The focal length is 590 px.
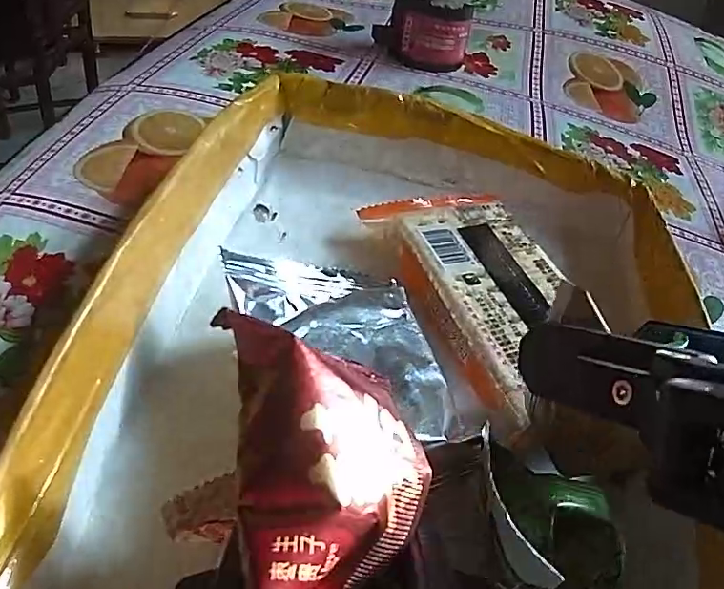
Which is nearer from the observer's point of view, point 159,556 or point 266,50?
point 159,556

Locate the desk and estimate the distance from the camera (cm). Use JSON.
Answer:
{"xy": [241, 49], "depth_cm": 37.7}

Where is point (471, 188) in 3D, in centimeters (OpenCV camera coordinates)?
(5.1, -5.1, 27.1)

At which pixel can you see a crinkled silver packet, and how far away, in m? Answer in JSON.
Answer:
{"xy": [337, 316], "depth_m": 0.169}

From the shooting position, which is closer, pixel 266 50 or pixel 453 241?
pixel 453 241

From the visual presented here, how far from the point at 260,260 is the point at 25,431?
8.8 cm

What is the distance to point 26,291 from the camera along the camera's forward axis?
19.7cm

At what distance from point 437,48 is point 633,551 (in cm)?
34.3

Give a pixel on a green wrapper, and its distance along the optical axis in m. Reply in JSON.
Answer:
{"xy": [566, 536], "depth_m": 0.131}

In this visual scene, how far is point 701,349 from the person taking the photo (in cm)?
14.7

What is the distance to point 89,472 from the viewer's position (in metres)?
0.138

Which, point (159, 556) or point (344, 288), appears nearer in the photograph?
point (159, 556)

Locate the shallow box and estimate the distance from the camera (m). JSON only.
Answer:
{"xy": [108, 287], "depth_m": 0.146}

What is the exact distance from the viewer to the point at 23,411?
0.372ft

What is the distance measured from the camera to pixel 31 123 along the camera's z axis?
1657 millimetres

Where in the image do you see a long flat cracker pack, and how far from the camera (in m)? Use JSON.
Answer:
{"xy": [480, 297], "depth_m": 0.201}

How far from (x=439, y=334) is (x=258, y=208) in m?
0.097

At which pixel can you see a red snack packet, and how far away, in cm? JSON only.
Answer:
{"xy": [327, 478], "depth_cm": 9.0}

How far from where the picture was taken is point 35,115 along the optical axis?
1.687m

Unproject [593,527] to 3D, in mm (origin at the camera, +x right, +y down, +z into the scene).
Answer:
(59, 57, 132)

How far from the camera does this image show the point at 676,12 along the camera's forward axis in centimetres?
179.0

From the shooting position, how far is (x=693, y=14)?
69.11 inches

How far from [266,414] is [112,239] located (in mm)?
158
